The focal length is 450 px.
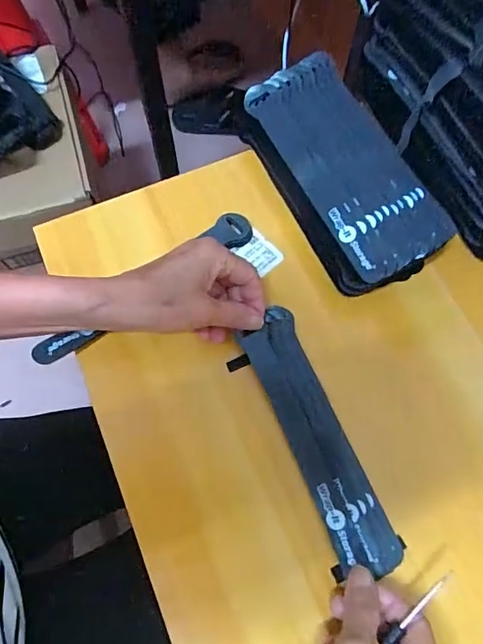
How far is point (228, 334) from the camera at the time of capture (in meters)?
0.352

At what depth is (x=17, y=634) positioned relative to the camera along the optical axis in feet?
1.113

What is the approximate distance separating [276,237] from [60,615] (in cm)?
39.7

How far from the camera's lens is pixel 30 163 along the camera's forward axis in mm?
591

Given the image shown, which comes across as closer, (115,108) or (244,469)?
(244,469)

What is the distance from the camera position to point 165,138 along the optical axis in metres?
1.163

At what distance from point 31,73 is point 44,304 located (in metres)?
0.514

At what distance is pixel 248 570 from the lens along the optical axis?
317 millimetres

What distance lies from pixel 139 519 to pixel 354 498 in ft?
0.508

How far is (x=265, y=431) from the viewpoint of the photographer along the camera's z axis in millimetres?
347

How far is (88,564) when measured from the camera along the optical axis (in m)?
0.442

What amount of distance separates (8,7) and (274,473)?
2.624 ft

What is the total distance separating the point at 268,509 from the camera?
0.332 meters

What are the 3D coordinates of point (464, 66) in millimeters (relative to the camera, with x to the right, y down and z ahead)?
(155, -177, 315)

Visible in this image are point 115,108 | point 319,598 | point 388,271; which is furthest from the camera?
point 115,108

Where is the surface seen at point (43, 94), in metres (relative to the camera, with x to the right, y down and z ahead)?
(-0.276, -0.316, 0.627)

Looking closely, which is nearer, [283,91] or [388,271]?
[388,271]

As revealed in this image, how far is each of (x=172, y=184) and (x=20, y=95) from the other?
0.367m

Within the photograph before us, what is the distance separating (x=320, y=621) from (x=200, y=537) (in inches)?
3.75

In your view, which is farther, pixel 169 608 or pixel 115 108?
pixel 115 108

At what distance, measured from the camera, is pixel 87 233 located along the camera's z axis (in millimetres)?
405

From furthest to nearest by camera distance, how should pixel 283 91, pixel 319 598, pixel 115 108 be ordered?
pixel 115 108, pixel 283 91, pixel 319 598

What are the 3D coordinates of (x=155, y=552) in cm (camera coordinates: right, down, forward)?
(-6.1, 16.3, 32.0)
